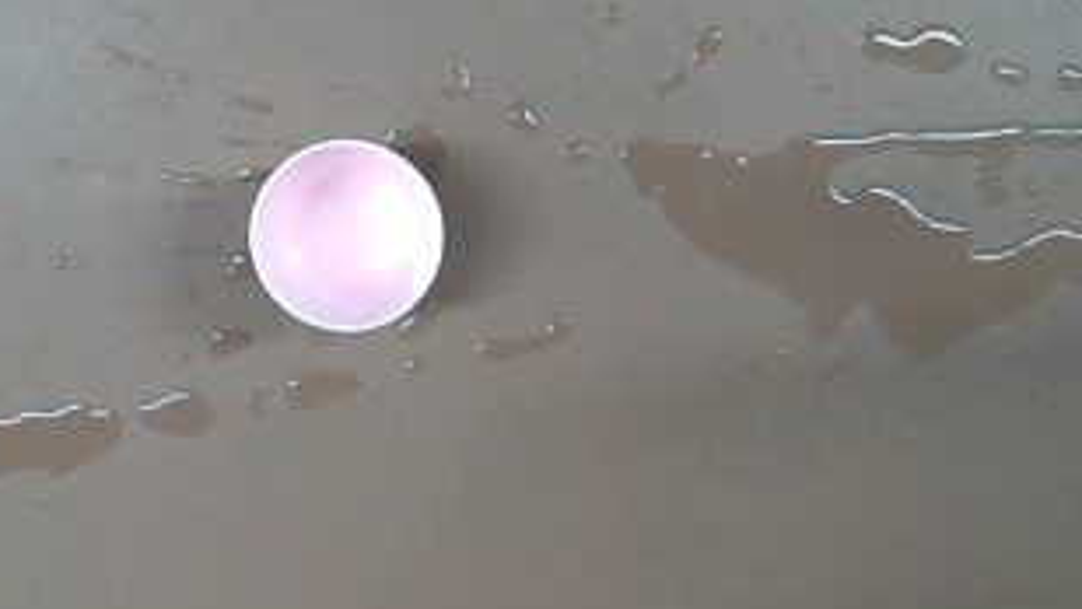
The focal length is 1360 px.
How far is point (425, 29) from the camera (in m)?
0.60
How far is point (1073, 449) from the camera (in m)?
0.65
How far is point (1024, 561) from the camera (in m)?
0.66
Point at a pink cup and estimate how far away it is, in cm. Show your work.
Pixel: (344, 225)
Opposite edges: (250, 236), (442, 236)
Span in pixels = 442 − 250 = 192 px
Physical span ≈ 8.0 cm
Depth = focal length × physical span ÷ span in pixels = 1360 × 8.0 ÷ 192 = 56.7 cm
